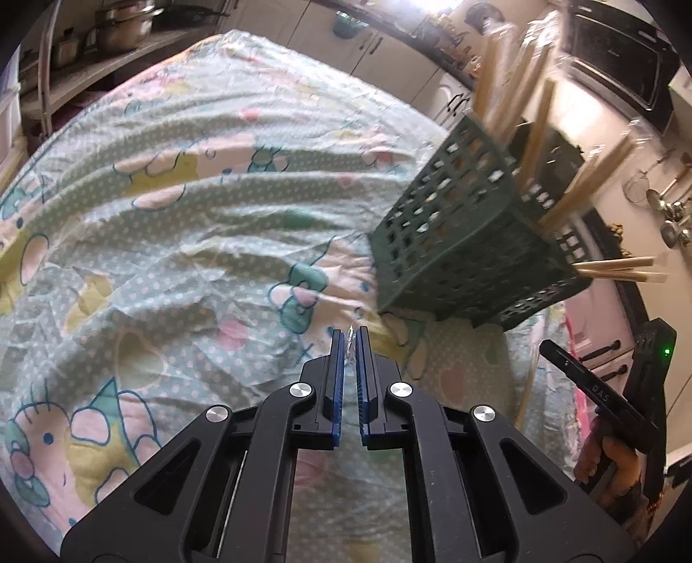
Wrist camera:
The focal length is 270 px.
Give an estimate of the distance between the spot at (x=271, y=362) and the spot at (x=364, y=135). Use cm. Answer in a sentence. I'd say 27.7 centimetres.
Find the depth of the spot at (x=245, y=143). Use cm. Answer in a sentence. It's roughly 18.3 centimetres from the lens.
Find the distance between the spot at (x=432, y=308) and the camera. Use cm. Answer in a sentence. That's 19.1 centimetres.
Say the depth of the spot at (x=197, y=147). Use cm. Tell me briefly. Depth: 15.8 centimetres.
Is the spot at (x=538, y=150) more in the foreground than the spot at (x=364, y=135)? yes
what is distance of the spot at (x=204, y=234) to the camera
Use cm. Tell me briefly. Close to 13.6 centimetres.
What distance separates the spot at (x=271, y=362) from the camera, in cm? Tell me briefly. About 12.3 centimetres.
